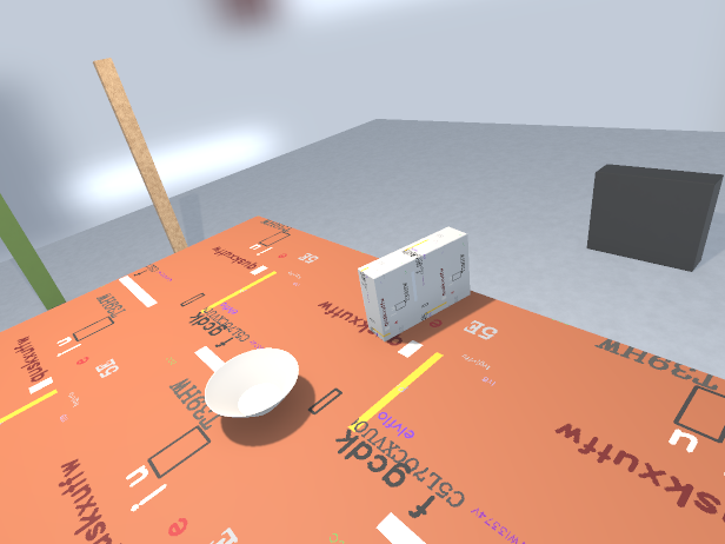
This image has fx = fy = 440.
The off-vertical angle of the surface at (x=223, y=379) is 41 deg.
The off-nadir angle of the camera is 60 deg.
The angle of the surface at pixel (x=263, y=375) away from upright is 44 deg.
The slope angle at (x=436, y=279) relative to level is 90 deg.
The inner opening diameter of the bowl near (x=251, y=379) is 113 millimeters.
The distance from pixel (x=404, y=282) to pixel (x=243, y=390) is 252 millimeters.
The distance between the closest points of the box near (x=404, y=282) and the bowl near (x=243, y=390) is 125 millimeters.
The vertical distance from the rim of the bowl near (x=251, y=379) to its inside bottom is 33 millimeters.
